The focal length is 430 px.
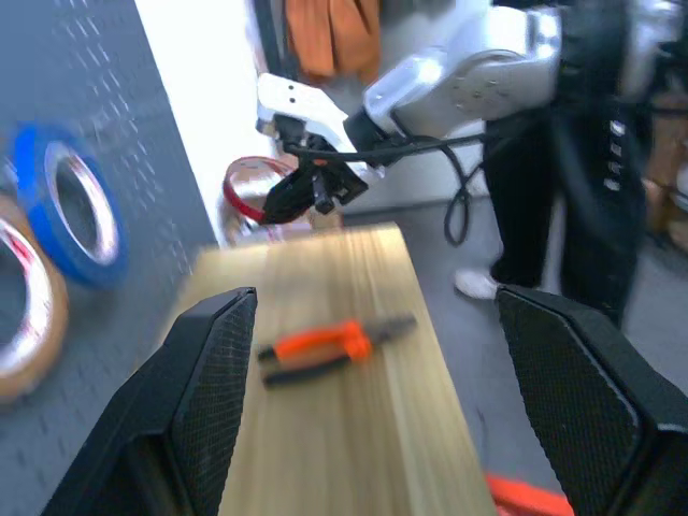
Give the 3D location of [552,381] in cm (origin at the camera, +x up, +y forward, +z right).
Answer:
(-2.3, 8.0, 4.0)

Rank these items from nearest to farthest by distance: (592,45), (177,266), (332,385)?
1. (592,45)
2. (332,385)
3. (177,266)

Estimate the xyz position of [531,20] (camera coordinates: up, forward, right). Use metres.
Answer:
(0.145, 0.252, 0.114)

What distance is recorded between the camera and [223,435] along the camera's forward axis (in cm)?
7.7

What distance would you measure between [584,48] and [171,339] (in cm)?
28.2

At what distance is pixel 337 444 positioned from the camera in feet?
1.040

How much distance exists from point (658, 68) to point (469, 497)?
0.289 metres

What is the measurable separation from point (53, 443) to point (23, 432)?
26mm

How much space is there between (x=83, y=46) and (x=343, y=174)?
0.257 metres

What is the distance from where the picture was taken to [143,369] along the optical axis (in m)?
0.068

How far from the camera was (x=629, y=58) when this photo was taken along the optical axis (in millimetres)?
246

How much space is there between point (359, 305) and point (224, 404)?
0.369 meters

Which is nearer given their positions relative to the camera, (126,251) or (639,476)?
(639,476)

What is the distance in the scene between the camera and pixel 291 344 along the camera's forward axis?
401mm

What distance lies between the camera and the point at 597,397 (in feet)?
0.218

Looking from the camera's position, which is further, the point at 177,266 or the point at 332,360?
the point at 177,266

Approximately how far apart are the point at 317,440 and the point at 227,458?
26.1 cm

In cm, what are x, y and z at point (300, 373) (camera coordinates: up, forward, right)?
(-10.0, 37.3, -3.8)

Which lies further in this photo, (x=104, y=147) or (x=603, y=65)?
(x=104, y=147)

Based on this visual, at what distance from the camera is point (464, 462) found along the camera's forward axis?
11.49 inches

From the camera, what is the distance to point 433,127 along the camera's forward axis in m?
0.305

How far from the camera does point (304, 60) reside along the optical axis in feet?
3.810

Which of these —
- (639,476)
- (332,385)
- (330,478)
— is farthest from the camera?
(332,385)
